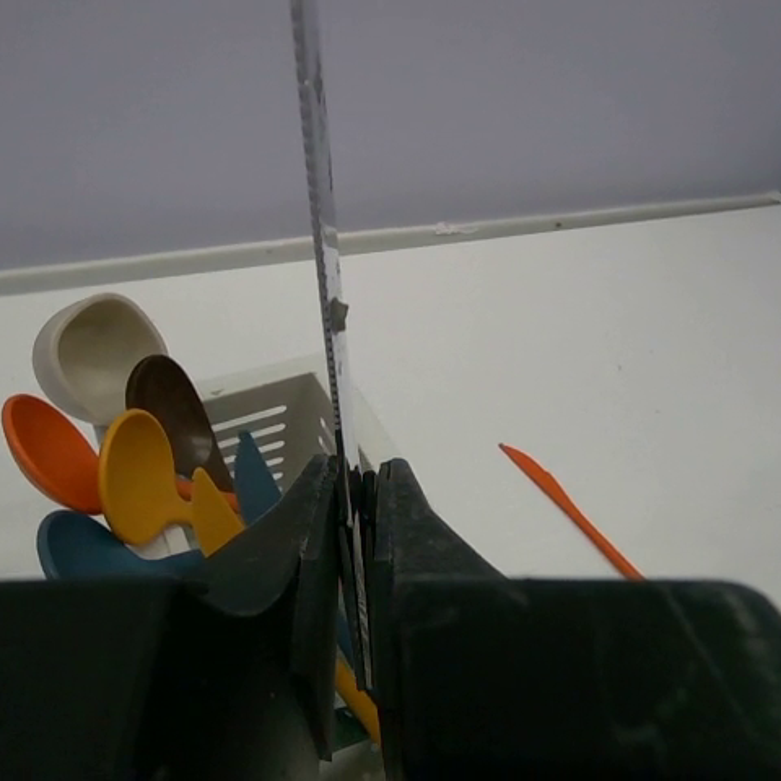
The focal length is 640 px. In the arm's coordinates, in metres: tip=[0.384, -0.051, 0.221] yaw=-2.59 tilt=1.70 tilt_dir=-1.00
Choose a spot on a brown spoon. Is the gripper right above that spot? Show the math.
Brown spoon: pixel (161, 389)
Going straight down, the gripper lands at: (311, 761)
Error right in the image ≈ -0.070 m
Error up in the image ≈ 0.073 m
Image right, in the arm's axes = (cos(yaw), sin(yaw)) = (cos(-2.59), sin(-2.59)) = (-0.852, -0.524)
Image up, in the arm's axes = (-sin(yaw), cos(yaw)) = (0.524, -0.852)
Move = error right × image right + error up × image up = -0.070 × (-0.852, -0.524) + 0.073 × (0.524, -0.852) = (0.098, -0.026) m
Target = tip + move = (0.384, -0.051) + (0.098, -0.026) = (0.482, -0.077) m
Distance to move = √(0.098² + (-0.026)²) = 0.101 m
Lined up (within 0.02 m)? 0.101 ≥ 0.02, so no
